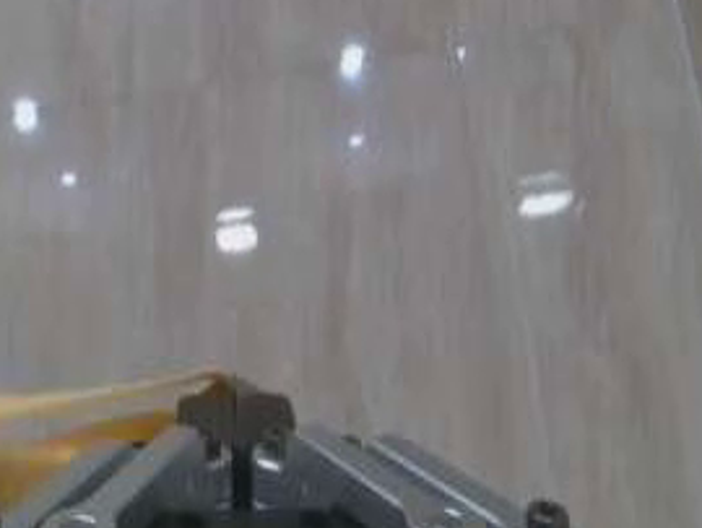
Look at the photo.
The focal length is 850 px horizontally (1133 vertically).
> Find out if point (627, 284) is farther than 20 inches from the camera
Yes
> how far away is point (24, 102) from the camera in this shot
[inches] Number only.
30.2
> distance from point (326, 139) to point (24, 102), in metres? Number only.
0.294
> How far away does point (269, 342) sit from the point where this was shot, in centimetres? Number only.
69.9
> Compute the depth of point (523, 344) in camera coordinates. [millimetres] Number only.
695
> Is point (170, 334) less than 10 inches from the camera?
No
